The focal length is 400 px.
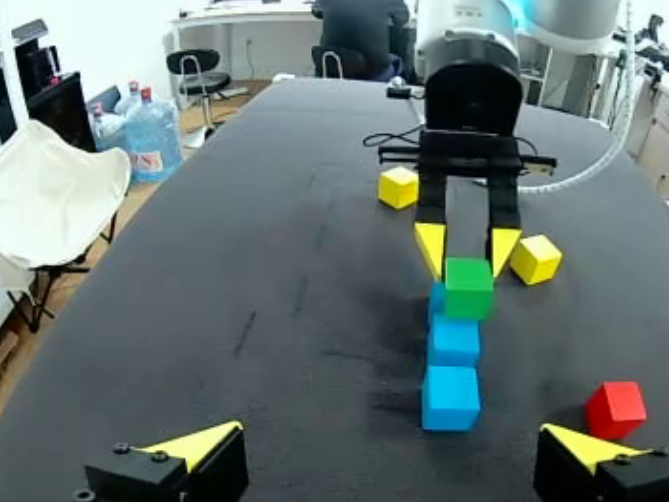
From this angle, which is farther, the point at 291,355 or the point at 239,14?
the point at 239,14

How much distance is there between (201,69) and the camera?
1932 mm

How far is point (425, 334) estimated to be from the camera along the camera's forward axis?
0.938 feet

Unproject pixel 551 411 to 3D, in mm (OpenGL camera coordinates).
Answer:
(146, -109, -229)

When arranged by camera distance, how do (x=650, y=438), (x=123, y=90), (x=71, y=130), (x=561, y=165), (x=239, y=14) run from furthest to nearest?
1. (x=239, y=14)
2. (x=123, y=90)
3. (x=71, y=130)
4. (x=561, y=165)
5. (x=650, y=438)

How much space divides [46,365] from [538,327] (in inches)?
15.89

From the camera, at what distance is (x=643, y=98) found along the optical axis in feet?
5.42

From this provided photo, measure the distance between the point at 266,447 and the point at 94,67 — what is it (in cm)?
242.3

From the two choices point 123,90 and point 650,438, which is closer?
point 650,438

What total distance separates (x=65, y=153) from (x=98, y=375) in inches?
50.16

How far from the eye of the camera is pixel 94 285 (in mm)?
328

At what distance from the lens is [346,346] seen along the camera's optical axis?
11.00 inches

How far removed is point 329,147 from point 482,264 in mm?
321

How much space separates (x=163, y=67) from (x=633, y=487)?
3.05m

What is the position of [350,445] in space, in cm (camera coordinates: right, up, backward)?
(0.7, -11.6, -22.2)

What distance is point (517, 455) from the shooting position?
0.21 m

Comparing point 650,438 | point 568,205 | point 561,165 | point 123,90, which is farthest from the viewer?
point 123,90

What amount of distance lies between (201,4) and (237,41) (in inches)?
19.00

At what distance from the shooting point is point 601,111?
2.14 m

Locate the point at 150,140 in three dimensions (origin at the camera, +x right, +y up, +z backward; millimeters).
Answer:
(-928, 558, -1810)

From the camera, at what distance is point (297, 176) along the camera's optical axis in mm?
463

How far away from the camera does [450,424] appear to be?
0.718ft

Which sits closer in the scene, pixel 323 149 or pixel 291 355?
pixel 291 355
